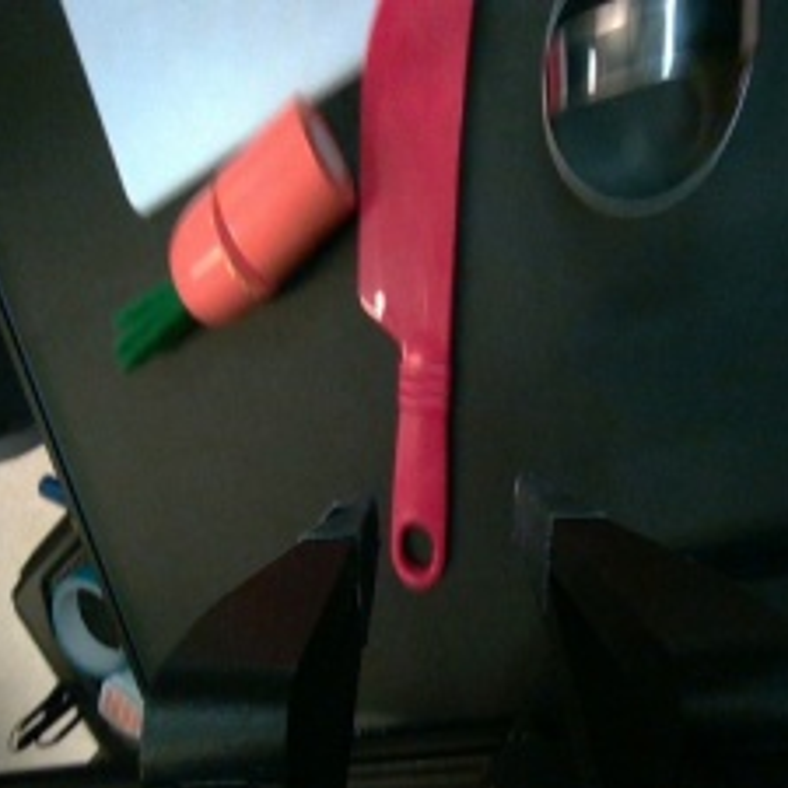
Looking at this photo, what's the depth of the metal cutter at pixel 653,89? In centimetres, please.
It's roughly 17.1 centimetres from the lens.
Give me the longest visible dimension of the toy carrot at pixel 250,218. In centimetres, please.
It's about 12.2 centimetres long.
